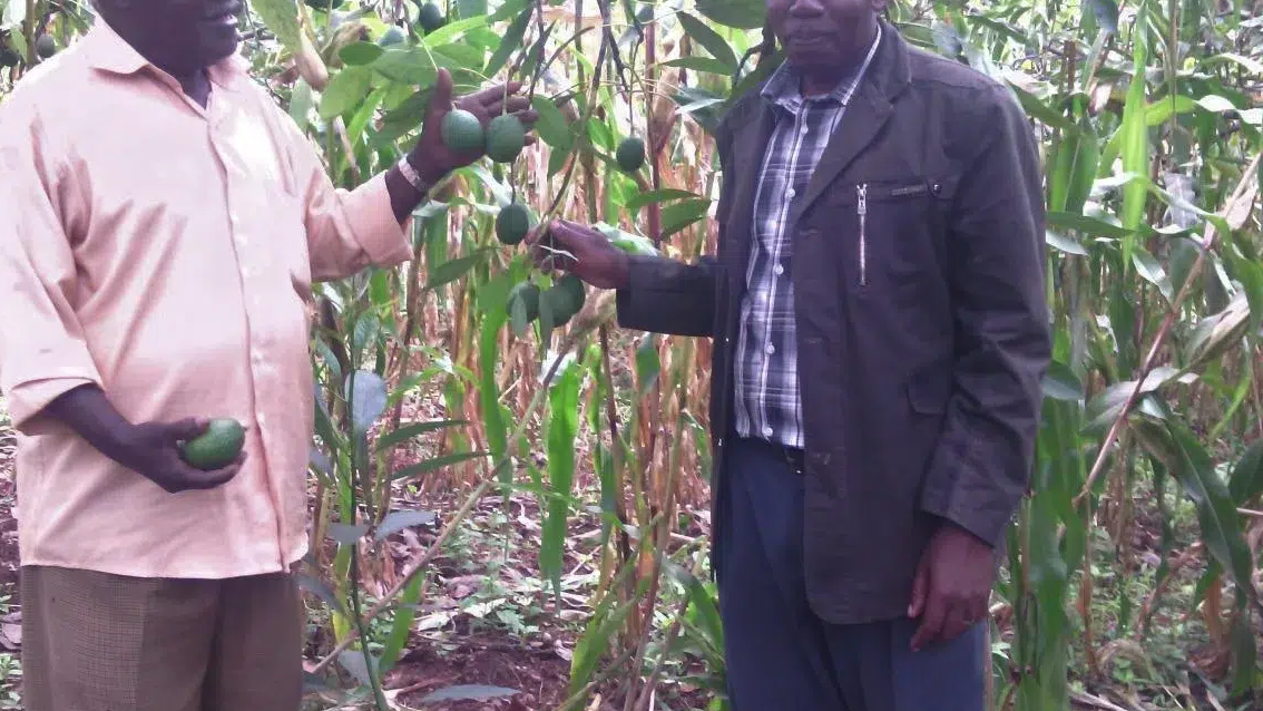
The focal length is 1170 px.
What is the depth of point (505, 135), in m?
1.478
